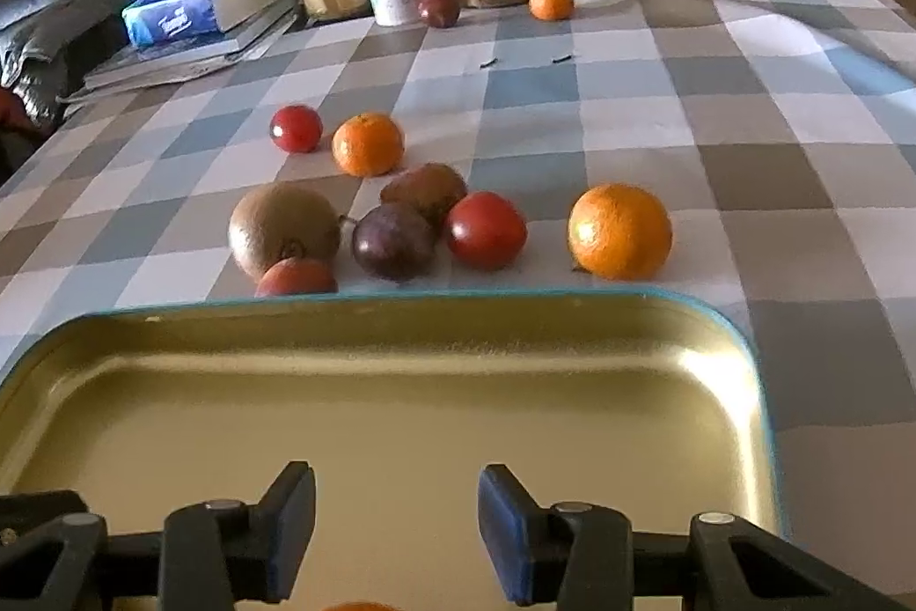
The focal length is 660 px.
Query: Turn this picture through a half turn: is the gold tray @ (x=627, y=401) then on the right or left of it?
Result: left
Query: Which border of the frame, right or left, lies furthest from the gold tray @ (x=627, y=401)?
Result: left
